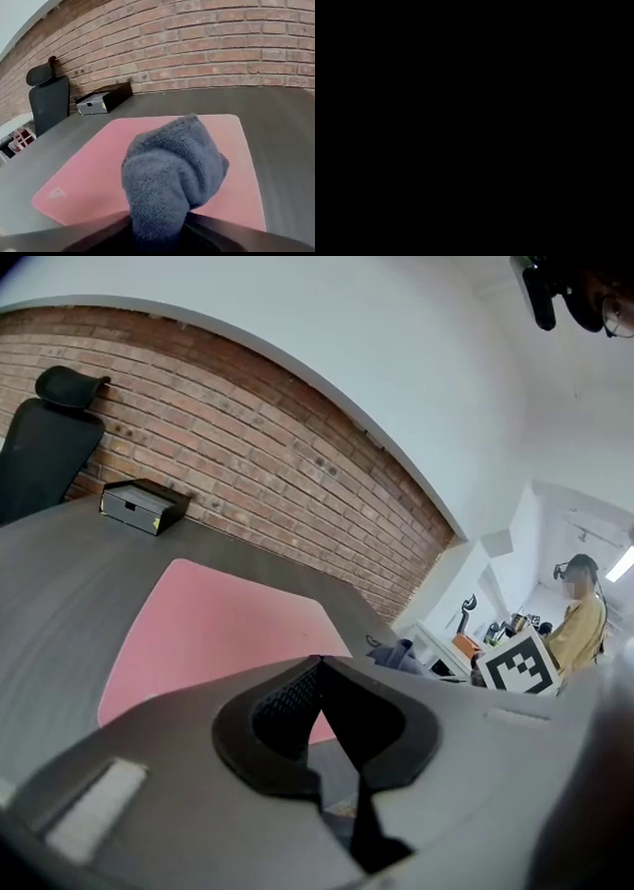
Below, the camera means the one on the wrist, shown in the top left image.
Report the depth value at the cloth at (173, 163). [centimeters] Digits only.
8.9

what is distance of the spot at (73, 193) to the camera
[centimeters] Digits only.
26.3

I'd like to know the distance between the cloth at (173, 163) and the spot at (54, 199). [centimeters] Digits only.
31.0

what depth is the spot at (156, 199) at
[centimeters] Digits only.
7.7

